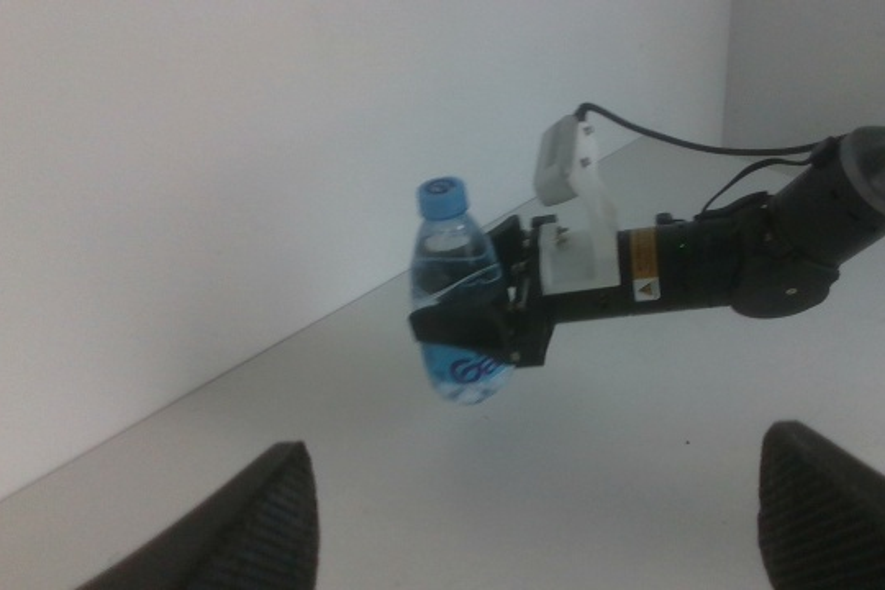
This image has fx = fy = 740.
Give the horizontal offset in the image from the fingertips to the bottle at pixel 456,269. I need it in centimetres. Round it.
left 4 cm
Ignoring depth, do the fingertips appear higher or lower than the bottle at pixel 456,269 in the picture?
lower
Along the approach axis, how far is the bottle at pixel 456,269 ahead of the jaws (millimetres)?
332 mm
